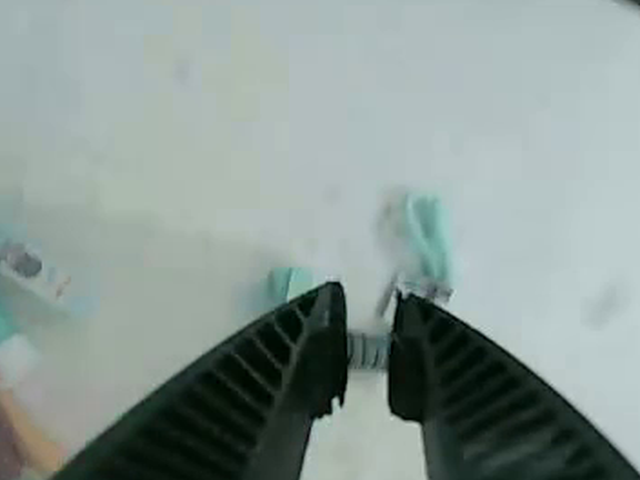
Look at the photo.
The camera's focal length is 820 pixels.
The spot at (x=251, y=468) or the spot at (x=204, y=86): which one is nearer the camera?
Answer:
spot at (x=251, y=468)
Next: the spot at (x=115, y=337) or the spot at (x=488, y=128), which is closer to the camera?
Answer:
spot at (x=115, y=337)
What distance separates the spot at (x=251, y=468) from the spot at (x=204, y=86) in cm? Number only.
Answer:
34.6
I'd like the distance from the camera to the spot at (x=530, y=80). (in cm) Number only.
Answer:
48.2
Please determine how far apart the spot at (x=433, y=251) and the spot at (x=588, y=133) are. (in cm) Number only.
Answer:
13.5
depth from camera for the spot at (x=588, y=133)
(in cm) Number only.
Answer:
48.1
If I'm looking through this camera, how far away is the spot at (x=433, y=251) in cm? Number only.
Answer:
42.8
